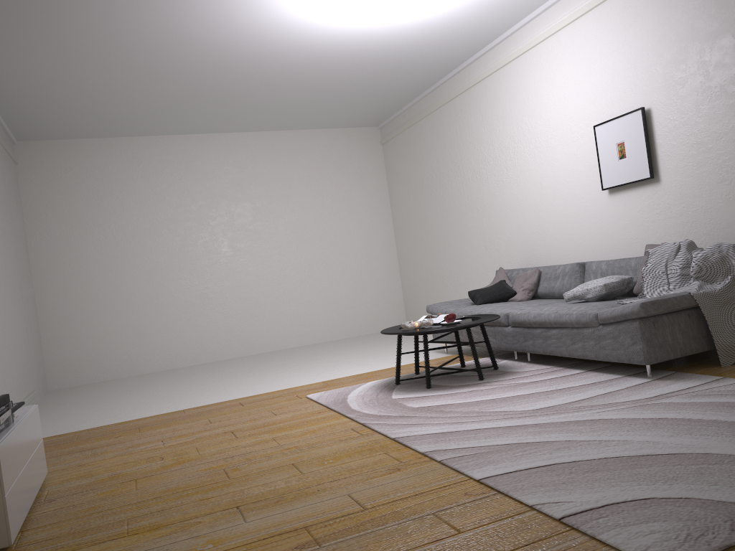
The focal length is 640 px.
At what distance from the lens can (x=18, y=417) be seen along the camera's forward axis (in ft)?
10.4

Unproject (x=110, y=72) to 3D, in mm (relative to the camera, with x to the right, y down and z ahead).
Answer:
(-2754, -1993, 6208)

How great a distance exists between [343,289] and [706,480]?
772cm

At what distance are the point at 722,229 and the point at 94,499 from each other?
4361 millimetres

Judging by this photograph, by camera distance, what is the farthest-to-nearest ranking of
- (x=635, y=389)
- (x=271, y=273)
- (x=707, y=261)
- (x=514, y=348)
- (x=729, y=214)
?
(x=271, y=273) → (x=514, y=348) → (x=729, y=214) → (x=707, y=261) → (x=635, y=389)

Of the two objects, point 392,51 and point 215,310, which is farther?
point 215,310

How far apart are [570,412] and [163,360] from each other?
21.9 feet

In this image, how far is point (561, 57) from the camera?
5.95m

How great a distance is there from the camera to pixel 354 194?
9.85m

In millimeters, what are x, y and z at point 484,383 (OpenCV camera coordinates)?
(651, 765, 4535)

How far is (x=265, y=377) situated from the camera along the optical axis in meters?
6.57

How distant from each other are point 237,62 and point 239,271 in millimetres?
3484

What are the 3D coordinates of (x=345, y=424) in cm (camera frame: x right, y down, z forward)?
(-29, 91, 391)

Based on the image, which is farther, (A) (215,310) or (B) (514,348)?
(A) (215,310)

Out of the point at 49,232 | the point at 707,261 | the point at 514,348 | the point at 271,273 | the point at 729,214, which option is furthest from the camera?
the point at 271,273

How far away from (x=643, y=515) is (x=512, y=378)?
8.37ft

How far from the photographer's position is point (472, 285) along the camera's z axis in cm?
802

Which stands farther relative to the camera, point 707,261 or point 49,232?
point 49,232

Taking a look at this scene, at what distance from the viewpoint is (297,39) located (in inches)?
237

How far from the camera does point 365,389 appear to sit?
4933 mm

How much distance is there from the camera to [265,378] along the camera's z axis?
6.51 meters

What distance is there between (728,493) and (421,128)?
7.23 metres

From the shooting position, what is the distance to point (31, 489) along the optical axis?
3.07 meters
